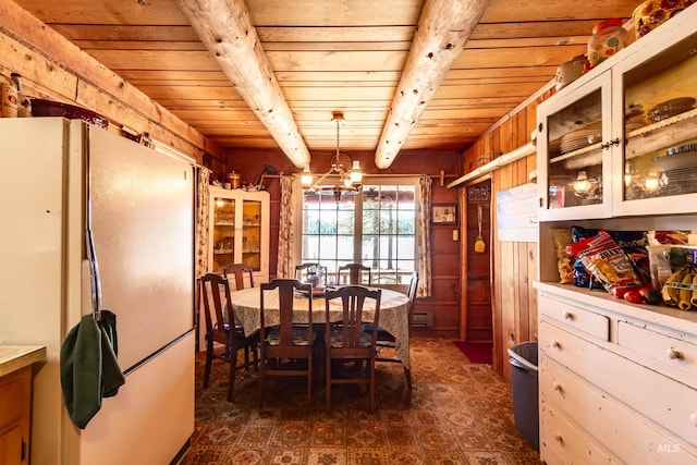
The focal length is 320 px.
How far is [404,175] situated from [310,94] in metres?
2.13

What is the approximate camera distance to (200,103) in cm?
284

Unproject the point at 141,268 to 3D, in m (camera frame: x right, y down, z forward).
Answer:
(-0.93, 0.16, 1.43)

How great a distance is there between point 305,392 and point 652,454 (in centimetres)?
223

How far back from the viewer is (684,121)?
3.67 feet

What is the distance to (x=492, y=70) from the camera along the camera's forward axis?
2170mm

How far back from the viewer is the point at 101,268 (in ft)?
3.95

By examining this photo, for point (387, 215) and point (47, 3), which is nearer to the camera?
point (47, 3)

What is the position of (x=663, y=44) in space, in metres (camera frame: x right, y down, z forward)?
(1.10, -0.66, 1.11)

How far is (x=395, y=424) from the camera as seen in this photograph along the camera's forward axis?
2.26m

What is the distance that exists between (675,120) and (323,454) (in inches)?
92.1

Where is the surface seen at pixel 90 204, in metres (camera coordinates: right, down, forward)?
(-0.93, -0.10, 1.15)

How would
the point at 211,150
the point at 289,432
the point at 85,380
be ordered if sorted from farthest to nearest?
the point at 211,150 > the point at 289,432 > the point at 85,380

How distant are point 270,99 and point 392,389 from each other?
100 inches

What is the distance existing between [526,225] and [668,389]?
170 cm

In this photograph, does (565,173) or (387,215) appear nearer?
(565,173)

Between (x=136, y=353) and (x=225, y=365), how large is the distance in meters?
2.08

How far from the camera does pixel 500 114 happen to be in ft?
9.89

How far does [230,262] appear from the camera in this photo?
4047 mm

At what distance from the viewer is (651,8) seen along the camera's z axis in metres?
1.18

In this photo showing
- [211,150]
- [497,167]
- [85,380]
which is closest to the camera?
[85,380]

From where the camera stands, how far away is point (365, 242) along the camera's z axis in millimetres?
4441

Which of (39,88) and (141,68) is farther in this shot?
(141,68)
